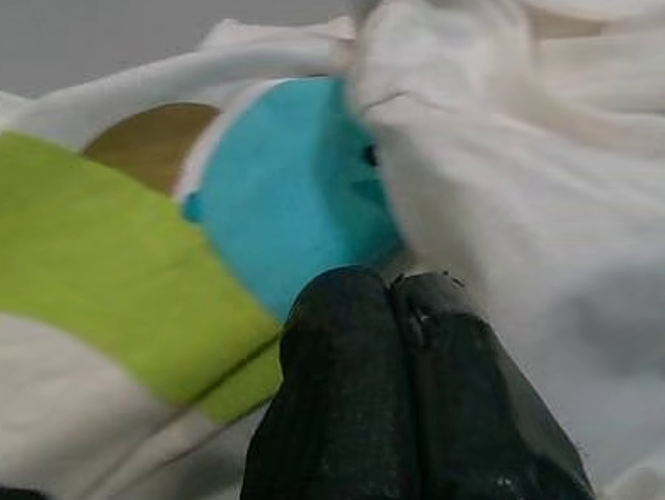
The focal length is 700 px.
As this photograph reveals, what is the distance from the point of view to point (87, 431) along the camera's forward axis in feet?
0.496

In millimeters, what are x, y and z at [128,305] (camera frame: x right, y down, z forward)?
(-47, 13, 158)

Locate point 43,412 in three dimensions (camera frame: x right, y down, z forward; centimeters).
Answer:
(-6.4, 3.6, 15.0)

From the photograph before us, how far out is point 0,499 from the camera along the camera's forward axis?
0.151 m

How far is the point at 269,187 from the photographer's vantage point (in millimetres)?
160

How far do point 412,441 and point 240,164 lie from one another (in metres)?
0.115

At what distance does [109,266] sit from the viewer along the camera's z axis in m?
0.163

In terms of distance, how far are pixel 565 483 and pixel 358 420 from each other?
1.9 cm

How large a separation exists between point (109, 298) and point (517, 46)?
114mm

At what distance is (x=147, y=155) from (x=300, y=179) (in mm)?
51

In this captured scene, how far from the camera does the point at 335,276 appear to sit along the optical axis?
8.7cm

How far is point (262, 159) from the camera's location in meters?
0.166

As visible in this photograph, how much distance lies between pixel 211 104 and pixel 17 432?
0.096m

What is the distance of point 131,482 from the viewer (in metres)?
0.171

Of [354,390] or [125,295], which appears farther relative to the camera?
[125,295]

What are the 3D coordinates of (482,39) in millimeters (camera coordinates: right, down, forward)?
(36, -50, 164)

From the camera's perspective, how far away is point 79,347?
0.510ft

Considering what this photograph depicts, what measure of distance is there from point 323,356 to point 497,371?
0.057ft

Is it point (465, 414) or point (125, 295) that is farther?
point (125, 295)

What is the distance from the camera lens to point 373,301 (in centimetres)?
8.1
